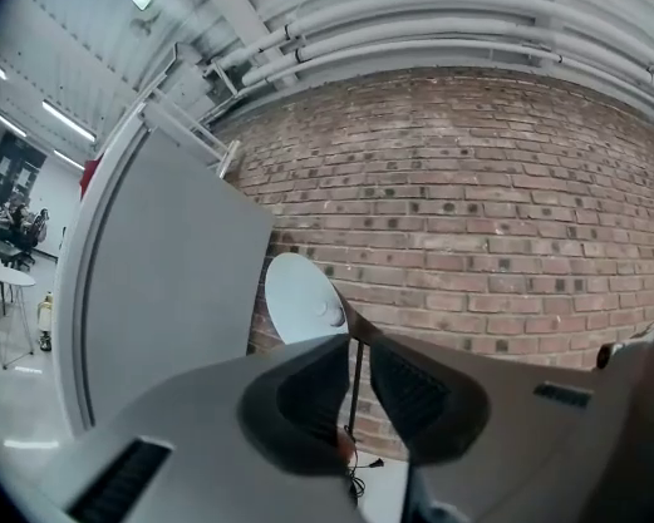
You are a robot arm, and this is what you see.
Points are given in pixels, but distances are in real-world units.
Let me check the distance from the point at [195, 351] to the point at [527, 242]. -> About 99.2cm.
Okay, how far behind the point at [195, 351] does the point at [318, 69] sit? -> About 61.3cm.
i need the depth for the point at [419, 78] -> About 66.2cm.
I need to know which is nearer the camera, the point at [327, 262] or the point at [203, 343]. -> The point at [203, 343].
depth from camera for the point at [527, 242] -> About 37.6cm.
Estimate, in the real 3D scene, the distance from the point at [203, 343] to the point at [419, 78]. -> About 146.1cm.
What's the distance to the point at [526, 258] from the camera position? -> About 37.3cm.
